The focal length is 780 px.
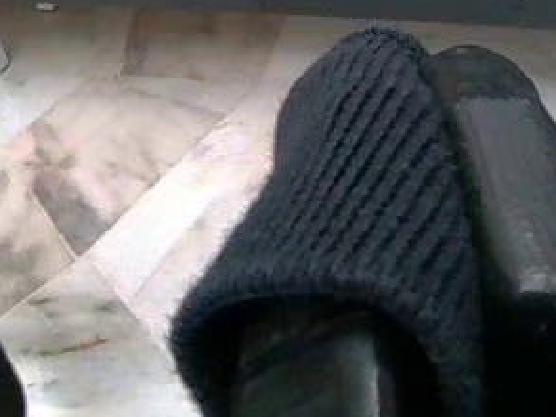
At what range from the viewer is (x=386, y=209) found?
67mm

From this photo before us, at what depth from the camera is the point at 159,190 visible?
3.884ft

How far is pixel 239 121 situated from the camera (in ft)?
4.18

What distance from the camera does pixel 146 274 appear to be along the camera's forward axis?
3.507 feet

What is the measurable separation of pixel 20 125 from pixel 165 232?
40.4 centimetres

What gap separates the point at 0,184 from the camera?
1.25m

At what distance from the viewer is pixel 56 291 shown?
1073mm

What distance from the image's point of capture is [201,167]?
120.5 centimetres

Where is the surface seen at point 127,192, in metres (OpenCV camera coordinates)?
(-0.224, -0.027, 1.191)

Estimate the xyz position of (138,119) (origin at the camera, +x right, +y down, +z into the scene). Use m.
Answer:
(-0.230, -0.151, 1.316)

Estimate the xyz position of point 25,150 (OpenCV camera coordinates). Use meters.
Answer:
(-0.409, -0.098, 1.300)

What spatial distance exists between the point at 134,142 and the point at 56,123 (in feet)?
0.54

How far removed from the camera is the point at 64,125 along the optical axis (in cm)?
133.2

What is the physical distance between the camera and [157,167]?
4.004 feet
